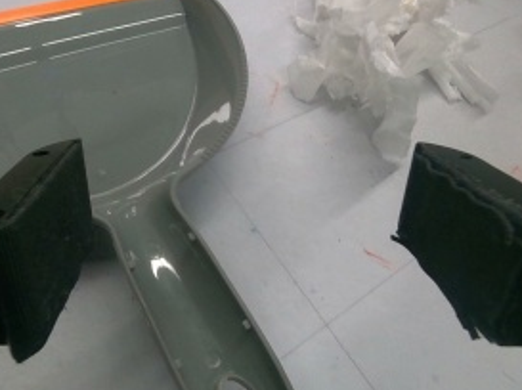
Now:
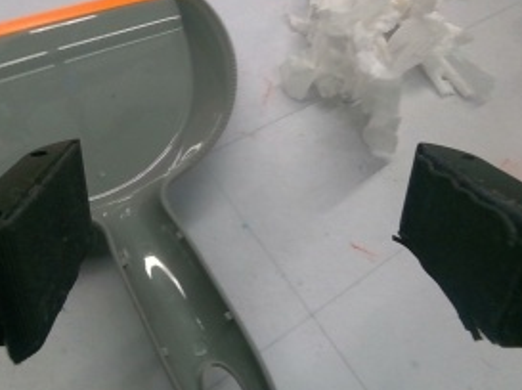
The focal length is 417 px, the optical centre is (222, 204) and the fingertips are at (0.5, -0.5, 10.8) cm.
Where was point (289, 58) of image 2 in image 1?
[298, 58]
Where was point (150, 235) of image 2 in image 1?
[157, 236]
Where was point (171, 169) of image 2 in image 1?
[180, 166]
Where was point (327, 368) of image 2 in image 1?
[346, 382]
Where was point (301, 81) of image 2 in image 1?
[310, 81]
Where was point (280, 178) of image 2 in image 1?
[289, 181]
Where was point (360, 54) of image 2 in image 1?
[374, 53]
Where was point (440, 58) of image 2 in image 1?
[447, 63]
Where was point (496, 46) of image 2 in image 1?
[501, 54]
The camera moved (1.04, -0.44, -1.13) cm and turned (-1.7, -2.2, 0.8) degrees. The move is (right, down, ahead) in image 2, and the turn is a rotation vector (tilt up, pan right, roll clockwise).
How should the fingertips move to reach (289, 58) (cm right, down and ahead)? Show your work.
Same point in image 1: (298, 58)
Lens distortion: small
With the camera's turn undone = (298, 58) rotated by (1.7, 2.2, -0.8) degrees = (313, 42)
Parallax in x = 313 - 289 = 24 px
Pixels from centre = 313 - 222 = 91 px
Depth = (focal length · move right - pixels from centre · move ahead) / parallax = (417 · 1.04 - 91 · (-1.13)) / 24 = (433.68 - (-102.83)) / 24 = 536.51 / 24 = 22.4 cm
Right of the camera = (x - centre x) · depth / focal length = (289 - 222) · 22.4 / 417 = 3.6 cm
Down from the camera = (y - centre y) · depth / focal length = (58 - 204) · 22.4 / 417 = -7.8 cm
Offset = (right, down, depth) - fingertips = (3.6, -7.8, 22.4) - (0.5, -0.5, 10.8) = (3.1, -7.3, 11.6) cm
If I closed now, would that point be between the fingertips? no
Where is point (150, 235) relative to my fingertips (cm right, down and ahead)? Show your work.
Same point in image 1: (157, 236)
Lens distortion: small
With the camera's turn undone = (157, 236) rotated by (1.7, 2.2, -0.8) degrees = (174, 224)
Parallax in x = 174 - 150 = 24 px
Pixels from centre = 174 - 222 = -48 px
Depth = (focal length · move right - pixels from centre · move ahead) / parallax = (417 · 1.04 - (-48) · (-1.13)) / 24 = (433.68 - 54.24) / 24 = 379.44 / 24 = 15.8 cm
Right of the camera = (x - centre x) · depth / focal length = (150 - 222) · 15.8 / 417 = -2.7 cm
Down from the camera = (y - centre y) · depth / focal length = (235 - 204) · 15.8 / 417 = 1.2 cm
Offset = (right, down, depth) - fingertips = (-2.7, 1.2, 15.8) - (0.5, -0.5, 10.8) = (-3.2, 1.7, 5.0) cm
If I closed now, would that point be between the fingertips? no
